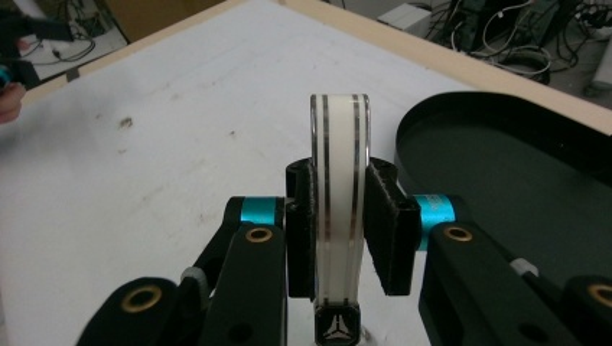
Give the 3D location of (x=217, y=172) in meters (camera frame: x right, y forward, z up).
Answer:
(-0.094, 0.333, 0.000)

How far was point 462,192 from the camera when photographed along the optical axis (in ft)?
0.928

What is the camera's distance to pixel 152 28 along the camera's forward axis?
1.669 m

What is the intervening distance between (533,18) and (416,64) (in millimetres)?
1348

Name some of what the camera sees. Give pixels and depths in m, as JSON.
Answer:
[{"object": "pale strap", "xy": [337, 216], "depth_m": 0.098}]

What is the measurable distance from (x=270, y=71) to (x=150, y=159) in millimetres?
198

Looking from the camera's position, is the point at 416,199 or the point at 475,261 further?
the point at 416,199

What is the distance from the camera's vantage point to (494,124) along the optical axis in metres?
0.328

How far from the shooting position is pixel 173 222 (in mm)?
302

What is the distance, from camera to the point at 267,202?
8.4cm

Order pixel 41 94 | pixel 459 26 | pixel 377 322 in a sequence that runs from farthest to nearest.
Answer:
pixel 459 26
pixel 41 94
pixel 377 322

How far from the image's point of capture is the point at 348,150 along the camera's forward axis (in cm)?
9.2

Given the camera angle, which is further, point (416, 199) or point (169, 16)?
point (169, 16)

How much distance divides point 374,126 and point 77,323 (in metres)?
0.330

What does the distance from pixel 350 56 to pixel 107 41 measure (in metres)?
1.839

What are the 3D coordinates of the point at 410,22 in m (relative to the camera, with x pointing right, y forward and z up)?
(0.472, 1.405, 0.677)

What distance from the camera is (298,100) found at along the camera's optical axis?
39.3cm

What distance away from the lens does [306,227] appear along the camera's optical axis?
74 mm
